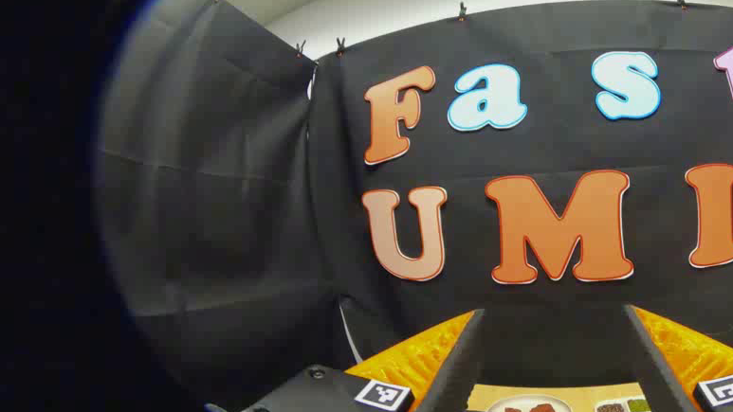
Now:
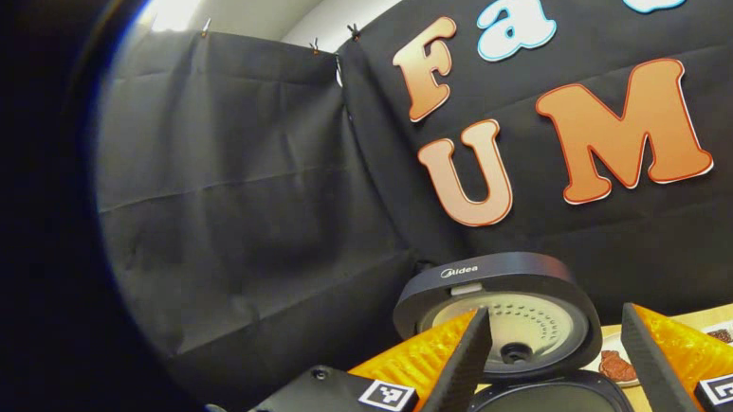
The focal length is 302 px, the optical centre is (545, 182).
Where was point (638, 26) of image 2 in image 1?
[601, 132]
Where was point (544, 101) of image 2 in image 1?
[494, 185]
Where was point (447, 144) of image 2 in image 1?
[393, 196]
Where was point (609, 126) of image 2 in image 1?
[547, 223]
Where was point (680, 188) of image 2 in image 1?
[598, 286]
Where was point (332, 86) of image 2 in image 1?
[301, 97]
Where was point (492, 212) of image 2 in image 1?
[422, 271]
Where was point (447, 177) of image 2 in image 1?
[385, 227]
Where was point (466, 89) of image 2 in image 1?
[425, 149]
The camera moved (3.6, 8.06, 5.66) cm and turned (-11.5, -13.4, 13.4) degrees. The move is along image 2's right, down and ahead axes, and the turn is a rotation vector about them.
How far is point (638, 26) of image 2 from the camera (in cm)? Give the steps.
In image 1: (601, 132)
Lens distortion: too large to triangulate
Estimated depth ≈ 61.2 cm
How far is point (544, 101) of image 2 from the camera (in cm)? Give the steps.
In image 1: (494, 185)
Lens distortion: too large to triangulate
Estimated depth ≈ 71.5 cm
